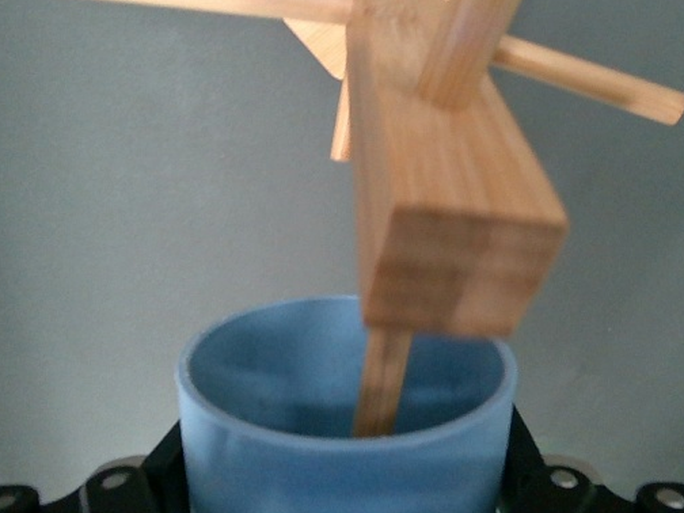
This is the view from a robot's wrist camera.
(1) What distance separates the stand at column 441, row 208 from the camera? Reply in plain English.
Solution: The depth at the stand at column 441, row 208 is 0.067 m.
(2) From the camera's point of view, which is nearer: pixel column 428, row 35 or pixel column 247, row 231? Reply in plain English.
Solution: From the camera's viewpoint, the closer of pixel column 428, row 35 and pixel column 247, row 231 is pixel column 428, row 35.
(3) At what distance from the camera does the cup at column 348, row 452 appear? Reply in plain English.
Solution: Looking through the camera, the cup at column 348, row 452 is about 0.090 m away.
